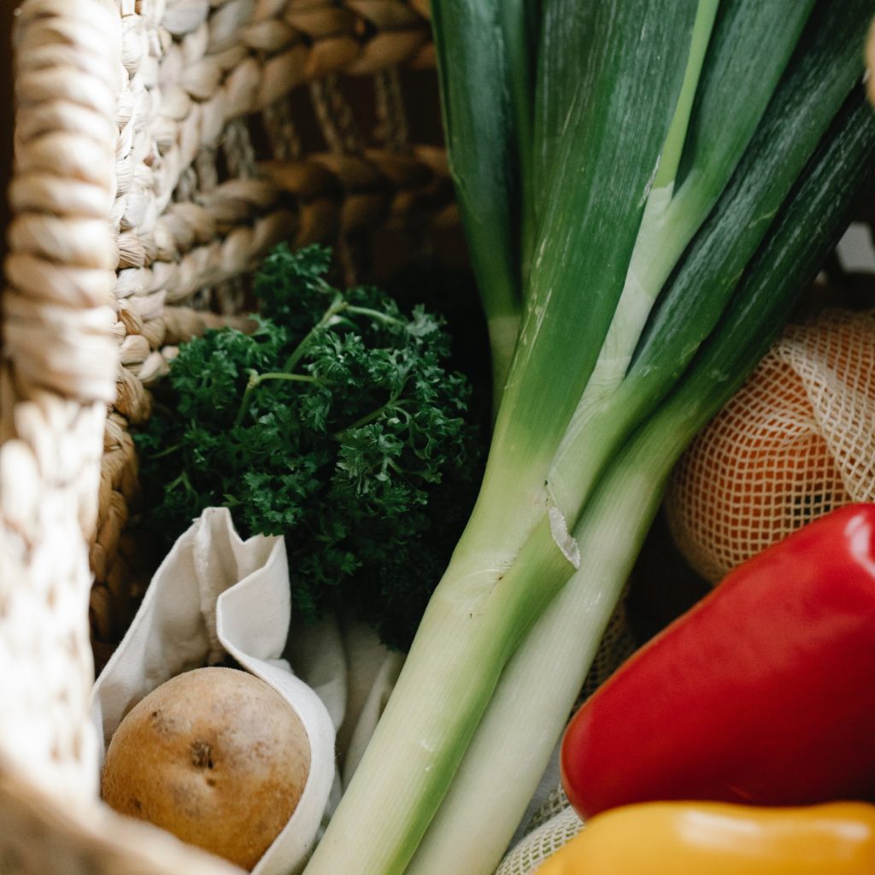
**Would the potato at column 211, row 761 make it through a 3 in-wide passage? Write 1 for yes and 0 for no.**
1

